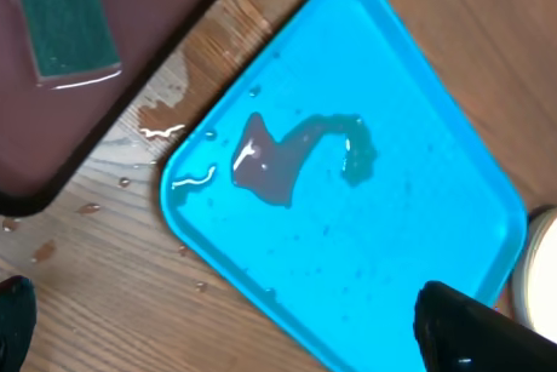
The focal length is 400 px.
Prompt: Along the approach axis, how far is the green sponge ahead of the jaws? [centimeters]
Response: 19.8 cm.

Prompt: by how far is the green sponge above or below the gripper axis in the wrist cam image
[centimeters]
Response: Up 4.5 cm.

Prompt: For the green sponge, what's the left/right correction for the gripper? [centimeters]
Response: Left 10.6 cm.

